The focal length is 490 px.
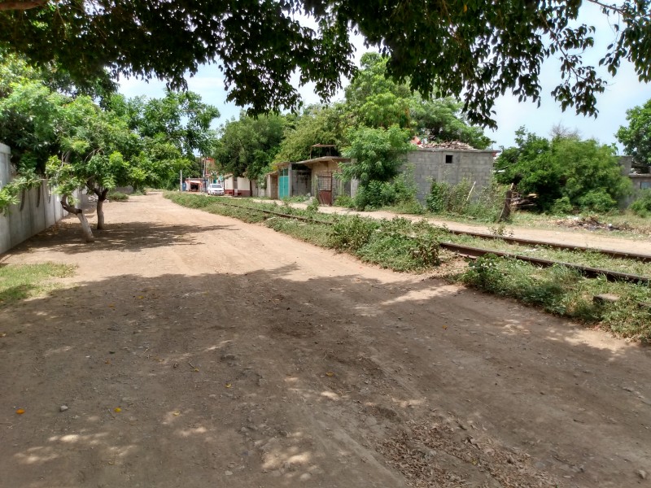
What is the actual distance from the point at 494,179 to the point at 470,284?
1854 cm

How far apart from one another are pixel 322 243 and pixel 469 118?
6990 millimetres

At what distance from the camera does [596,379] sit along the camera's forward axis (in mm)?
4375

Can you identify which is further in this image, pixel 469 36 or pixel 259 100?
pixel 259 100

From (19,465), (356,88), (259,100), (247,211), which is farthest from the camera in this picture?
(356,88)

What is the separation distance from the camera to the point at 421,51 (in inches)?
235

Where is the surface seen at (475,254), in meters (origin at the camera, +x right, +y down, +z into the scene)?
(3.06, 0.21, 9.89)

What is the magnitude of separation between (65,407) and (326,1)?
550cm

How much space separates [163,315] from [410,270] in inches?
185

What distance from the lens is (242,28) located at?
6.91 metres

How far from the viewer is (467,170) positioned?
997 inches

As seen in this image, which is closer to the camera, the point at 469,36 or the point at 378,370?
the point at 378,370

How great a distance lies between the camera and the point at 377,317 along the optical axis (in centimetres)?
638

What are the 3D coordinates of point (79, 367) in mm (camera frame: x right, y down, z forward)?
(-2400, 1202, 4730)

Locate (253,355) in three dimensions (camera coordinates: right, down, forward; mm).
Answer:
(-744, 1148, 5012)

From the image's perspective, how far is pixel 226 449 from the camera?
3.21 m

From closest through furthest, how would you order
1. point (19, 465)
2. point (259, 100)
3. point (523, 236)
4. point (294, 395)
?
point (19, 465) < point (294, 395) < point (259, 100) < point (523, 236)

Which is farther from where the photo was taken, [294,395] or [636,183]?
[636,183]

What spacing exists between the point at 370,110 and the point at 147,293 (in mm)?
26393

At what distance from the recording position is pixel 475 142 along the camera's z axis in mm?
40344

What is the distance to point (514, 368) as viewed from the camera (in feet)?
15.1

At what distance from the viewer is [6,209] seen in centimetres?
1132

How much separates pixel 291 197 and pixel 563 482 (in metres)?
34.5
